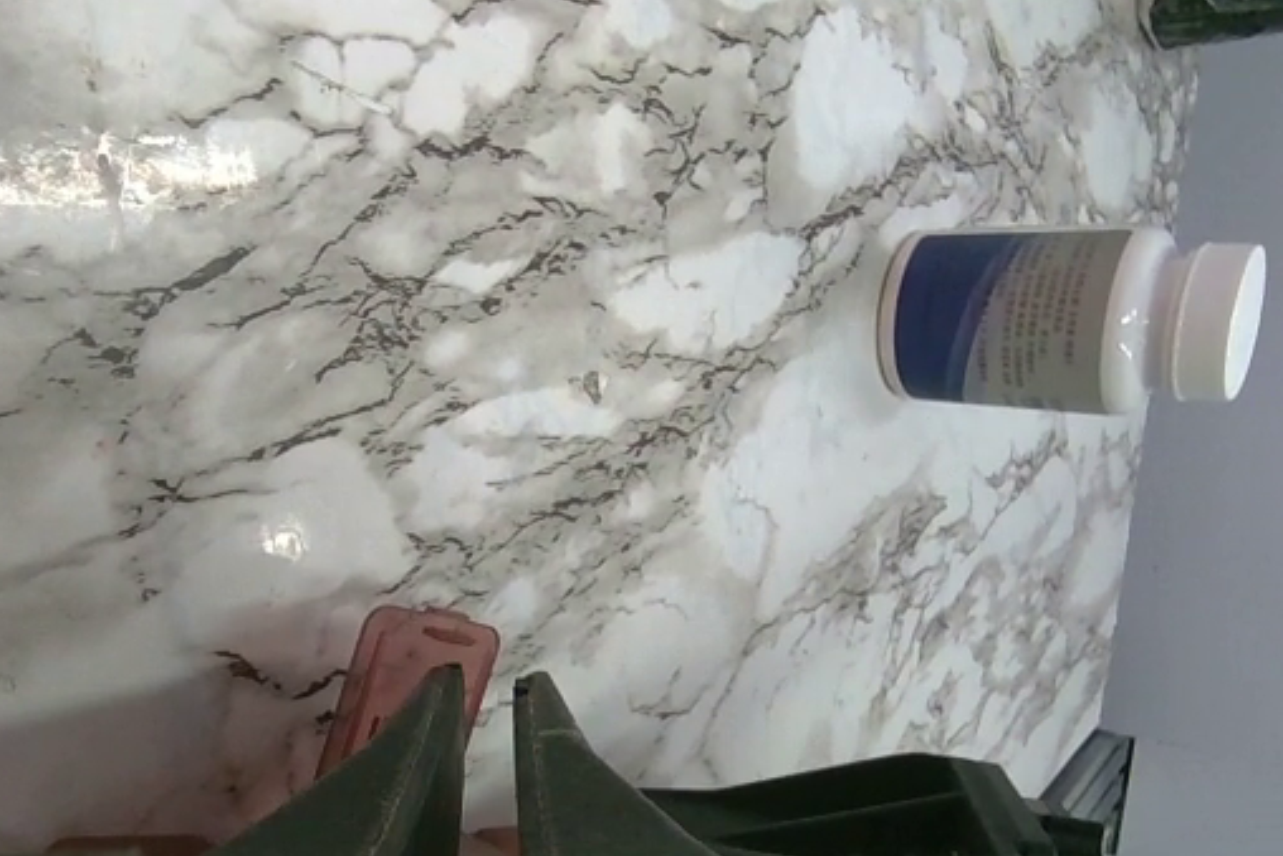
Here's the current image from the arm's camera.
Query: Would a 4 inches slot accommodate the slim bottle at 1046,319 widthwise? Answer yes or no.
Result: Yes
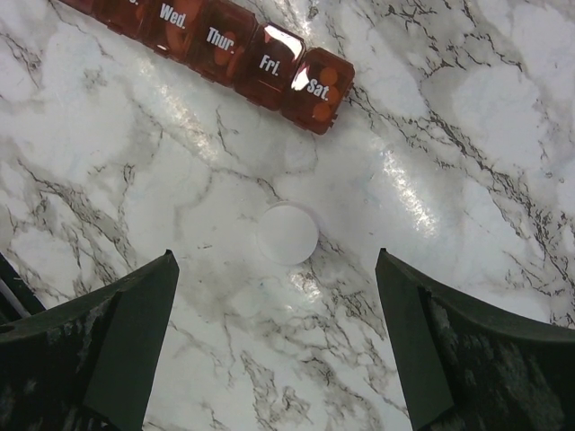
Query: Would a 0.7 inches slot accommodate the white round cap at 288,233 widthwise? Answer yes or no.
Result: No
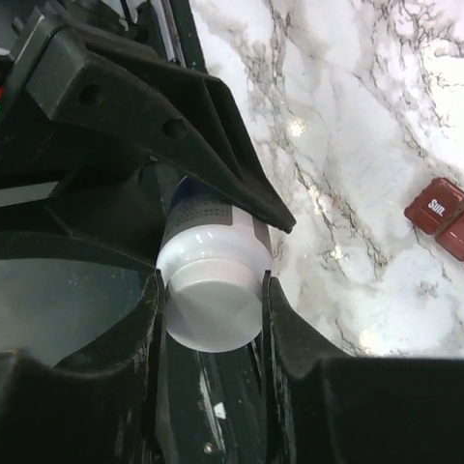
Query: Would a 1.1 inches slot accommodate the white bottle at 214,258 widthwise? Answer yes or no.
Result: No
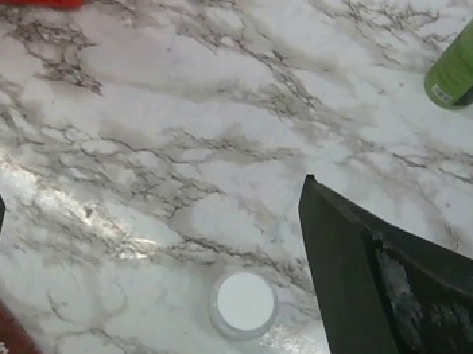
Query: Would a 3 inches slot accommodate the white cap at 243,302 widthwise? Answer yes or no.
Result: Yes
